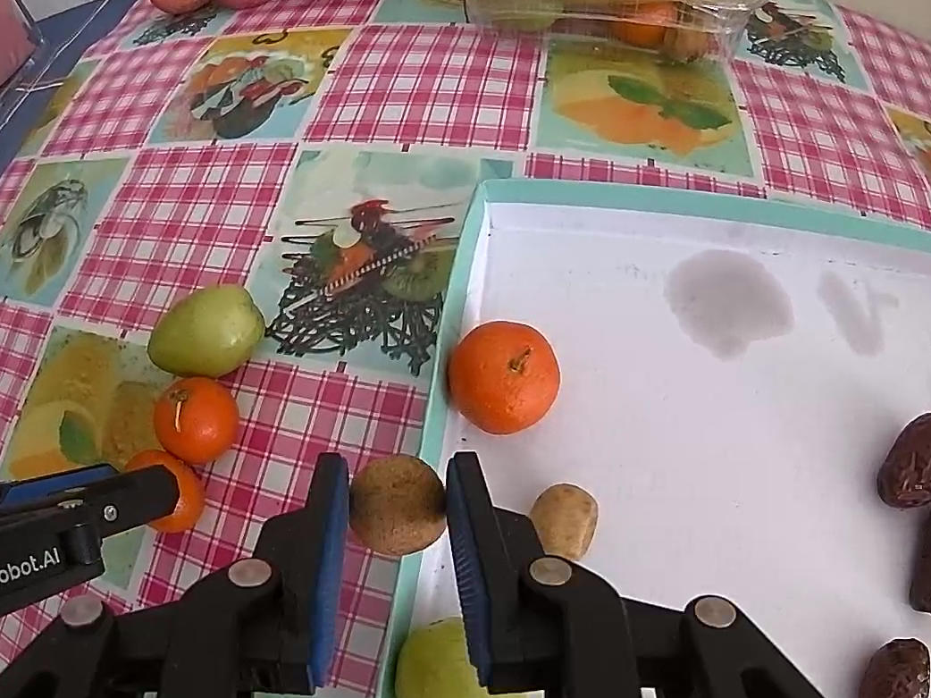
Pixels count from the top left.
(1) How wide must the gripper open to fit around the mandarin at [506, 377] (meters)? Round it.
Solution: Something like 0.04 m.
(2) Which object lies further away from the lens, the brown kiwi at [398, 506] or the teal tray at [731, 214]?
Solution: The teal tray is further.
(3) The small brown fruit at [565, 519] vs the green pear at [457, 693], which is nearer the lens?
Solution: Pretty sure it's the green pear.
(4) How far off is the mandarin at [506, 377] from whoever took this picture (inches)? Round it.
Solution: Estimated at 7 in.
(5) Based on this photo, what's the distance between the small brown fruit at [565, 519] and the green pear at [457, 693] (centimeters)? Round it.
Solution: I get 6 cm.
